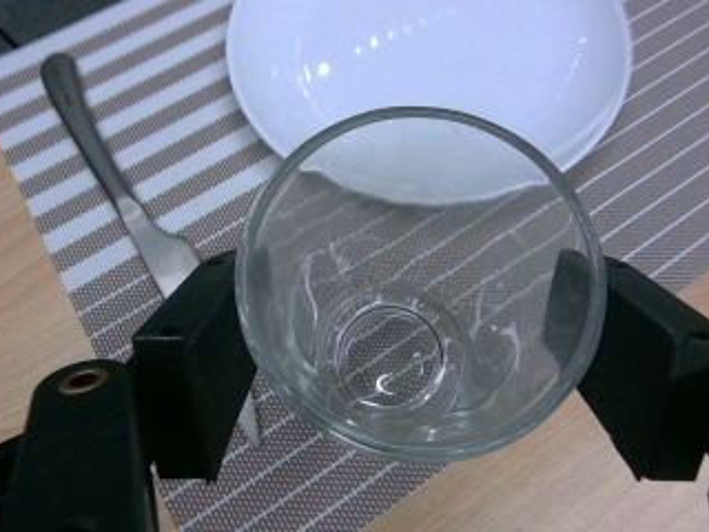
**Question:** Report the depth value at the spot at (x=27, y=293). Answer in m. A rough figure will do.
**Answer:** around 0.22 m

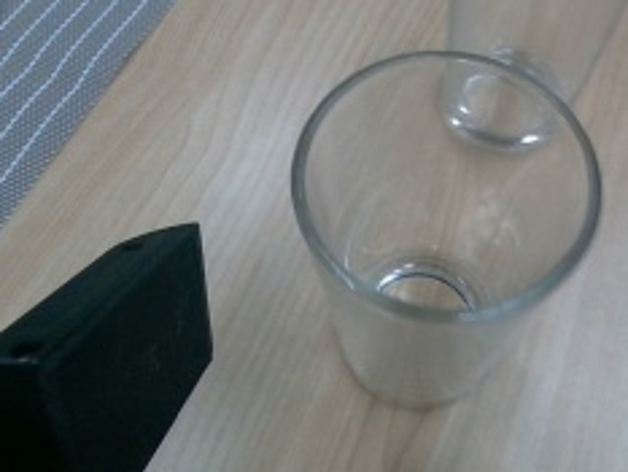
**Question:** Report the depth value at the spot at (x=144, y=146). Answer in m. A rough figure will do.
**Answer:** around 0.26 m

